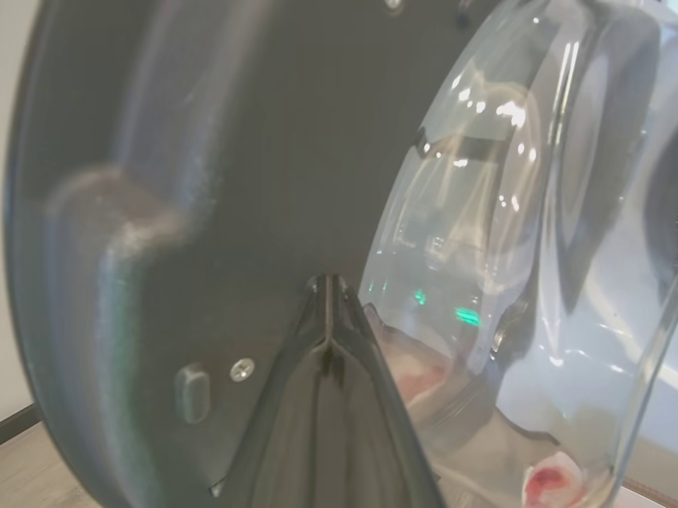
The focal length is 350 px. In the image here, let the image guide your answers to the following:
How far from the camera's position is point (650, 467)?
18.53 inches

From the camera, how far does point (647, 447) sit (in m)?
0.46

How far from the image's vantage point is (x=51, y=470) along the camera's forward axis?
2.017 feet

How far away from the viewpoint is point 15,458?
633 millimetres

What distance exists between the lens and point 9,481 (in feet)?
1.93
